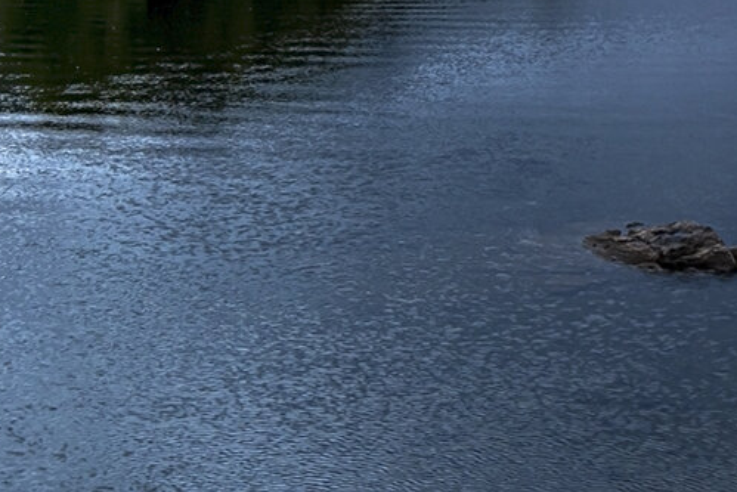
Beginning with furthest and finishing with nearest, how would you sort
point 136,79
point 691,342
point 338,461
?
point 136,79 → point 691,342 → point 338,461

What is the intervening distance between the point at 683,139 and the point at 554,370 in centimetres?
1058

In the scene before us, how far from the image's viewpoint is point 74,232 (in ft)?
61.4

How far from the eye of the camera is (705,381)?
14.3 m

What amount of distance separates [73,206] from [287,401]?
7.13m

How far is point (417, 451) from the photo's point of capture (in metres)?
12.9

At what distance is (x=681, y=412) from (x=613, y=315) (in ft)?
8.33

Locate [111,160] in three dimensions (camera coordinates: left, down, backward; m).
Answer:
(3.79, -1.27, -22.52)

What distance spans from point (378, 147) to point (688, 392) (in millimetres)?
10366

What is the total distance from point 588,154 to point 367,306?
792 cm

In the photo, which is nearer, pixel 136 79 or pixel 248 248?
pixel 248 248

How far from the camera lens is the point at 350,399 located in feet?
45.5

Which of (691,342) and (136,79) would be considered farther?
(136,79)

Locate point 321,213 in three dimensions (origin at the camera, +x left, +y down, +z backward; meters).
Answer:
(0.61, -0.42, -19.68)

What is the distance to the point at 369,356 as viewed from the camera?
14.9 m

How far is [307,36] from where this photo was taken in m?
35.7

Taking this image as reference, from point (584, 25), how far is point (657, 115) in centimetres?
1243

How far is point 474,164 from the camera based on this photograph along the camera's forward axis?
2248 centimetres

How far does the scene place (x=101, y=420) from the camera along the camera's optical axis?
13369mm

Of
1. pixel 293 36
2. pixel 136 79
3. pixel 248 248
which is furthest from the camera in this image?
pixel 293 36

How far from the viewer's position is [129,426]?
13.3 meters

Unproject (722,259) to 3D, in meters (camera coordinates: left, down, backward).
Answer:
(-4.06, 0.15, -17.40)

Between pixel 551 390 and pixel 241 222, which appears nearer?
pixel 551 390
